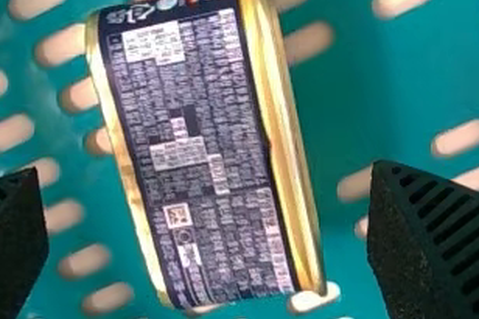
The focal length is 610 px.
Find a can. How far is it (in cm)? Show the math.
Position in the image: (188, 66)
Edges: (119, 170), (299, 128)
Span in pixels = sqrt((299 - 119)^2 + (170 - 128)^2) = 185 px
Actual span ≈ 5.2 cm
Distance from the camera = focal length * actual span / span in pixels = 610 * 5.2 / 185 = 17.1 cm
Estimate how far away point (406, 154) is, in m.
0.224
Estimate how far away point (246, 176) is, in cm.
16.7
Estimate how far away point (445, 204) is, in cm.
11.4
